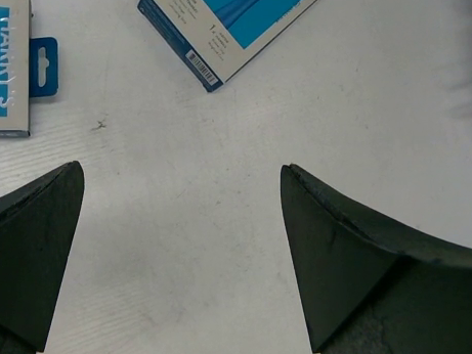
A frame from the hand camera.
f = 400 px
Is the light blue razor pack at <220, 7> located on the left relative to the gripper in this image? No
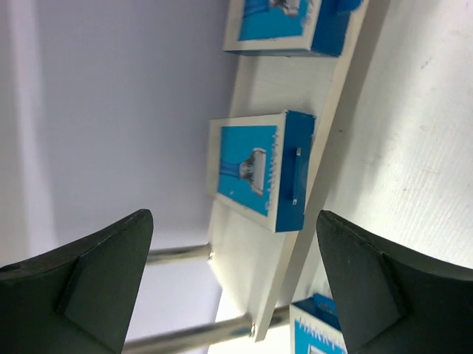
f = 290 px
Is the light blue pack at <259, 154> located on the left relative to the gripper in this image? No
